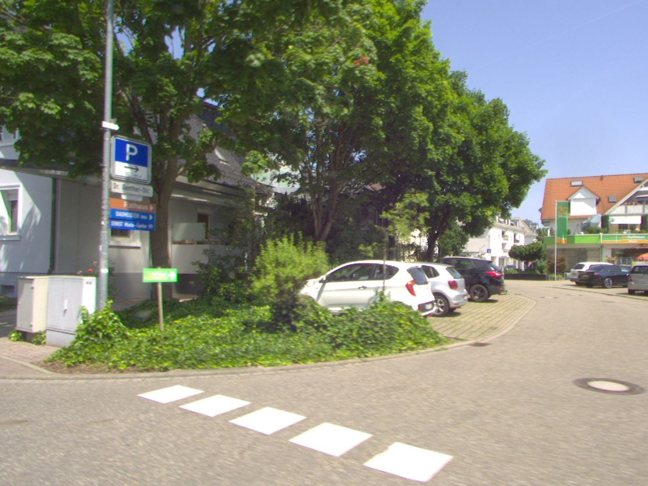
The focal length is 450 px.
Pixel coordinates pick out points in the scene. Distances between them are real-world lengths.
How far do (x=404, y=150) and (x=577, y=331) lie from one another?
730cm

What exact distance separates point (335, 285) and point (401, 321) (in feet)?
10.8

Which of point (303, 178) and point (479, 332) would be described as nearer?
point (479, 332)

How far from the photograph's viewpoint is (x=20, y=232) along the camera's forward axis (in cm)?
1424

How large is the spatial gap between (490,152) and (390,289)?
11054 mm

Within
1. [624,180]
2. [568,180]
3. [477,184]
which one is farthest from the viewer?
[568,180]

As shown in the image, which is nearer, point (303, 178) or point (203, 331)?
point (203, 331)

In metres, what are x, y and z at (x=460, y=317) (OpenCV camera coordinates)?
(3.84, 2.00, 12.36)

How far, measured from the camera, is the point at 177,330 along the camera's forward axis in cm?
786

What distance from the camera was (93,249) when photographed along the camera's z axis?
1454 cm

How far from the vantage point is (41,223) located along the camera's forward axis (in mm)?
13908

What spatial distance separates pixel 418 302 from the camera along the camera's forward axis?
32.8 ft

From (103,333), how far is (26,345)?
178cm

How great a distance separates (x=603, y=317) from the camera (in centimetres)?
1201

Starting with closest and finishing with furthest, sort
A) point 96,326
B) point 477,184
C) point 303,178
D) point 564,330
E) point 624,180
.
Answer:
point 96,326 < point 564,330 < point 303,178 < point 477,184 < point 624,180

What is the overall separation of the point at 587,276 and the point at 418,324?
1007 inches

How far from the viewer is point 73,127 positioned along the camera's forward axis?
9.28 metres

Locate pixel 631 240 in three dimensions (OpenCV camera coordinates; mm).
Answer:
(27113, -203, 37440)

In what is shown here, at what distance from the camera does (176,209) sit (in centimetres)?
1746

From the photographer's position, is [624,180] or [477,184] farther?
[624,180]

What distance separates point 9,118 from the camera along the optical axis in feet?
27.1

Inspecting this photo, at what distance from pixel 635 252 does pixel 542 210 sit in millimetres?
11044

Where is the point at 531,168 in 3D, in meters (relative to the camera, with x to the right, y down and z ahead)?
(10.50, -3.66, 22.06)
